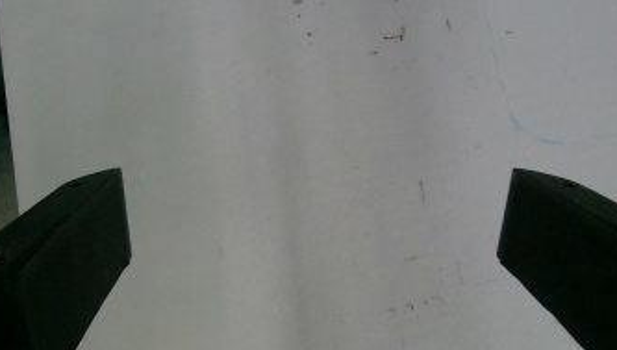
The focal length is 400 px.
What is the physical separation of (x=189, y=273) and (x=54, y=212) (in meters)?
0.170

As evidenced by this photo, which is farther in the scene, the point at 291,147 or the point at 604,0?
the point at 604,0

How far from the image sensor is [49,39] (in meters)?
0.230

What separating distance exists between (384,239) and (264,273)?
2.90 inches

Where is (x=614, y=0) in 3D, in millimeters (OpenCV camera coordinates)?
(195, -112, 268)

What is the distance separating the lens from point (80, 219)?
0.072 m

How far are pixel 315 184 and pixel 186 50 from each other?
113 millimetres

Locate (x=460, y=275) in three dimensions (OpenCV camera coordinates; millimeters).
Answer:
(89, 59, 248)

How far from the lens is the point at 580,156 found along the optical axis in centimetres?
26.0

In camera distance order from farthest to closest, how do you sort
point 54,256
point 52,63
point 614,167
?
1. point 614,167
2. point 52,63
3. point 54,256

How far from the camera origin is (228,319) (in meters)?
0.233

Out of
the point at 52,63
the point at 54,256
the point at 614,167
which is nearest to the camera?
the point at 54,256

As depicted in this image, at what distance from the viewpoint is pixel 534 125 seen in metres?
0.258

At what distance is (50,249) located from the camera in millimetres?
63

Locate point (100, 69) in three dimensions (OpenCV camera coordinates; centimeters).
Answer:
(-12.6, -6.4, 23.2)

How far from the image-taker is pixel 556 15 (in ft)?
0.865

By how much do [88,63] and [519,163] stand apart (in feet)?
0.886

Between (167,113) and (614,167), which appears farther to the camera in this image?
(614,167)

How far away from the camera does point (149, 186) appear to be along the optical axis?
0.761 feet

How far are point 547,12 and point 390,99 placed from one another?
0.118 m

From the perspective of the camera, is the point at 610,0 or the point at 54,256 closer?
the point at 54,256

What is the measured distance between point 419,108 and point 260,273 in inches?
5.44

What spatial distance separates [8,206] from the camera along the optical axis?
0.324 meters
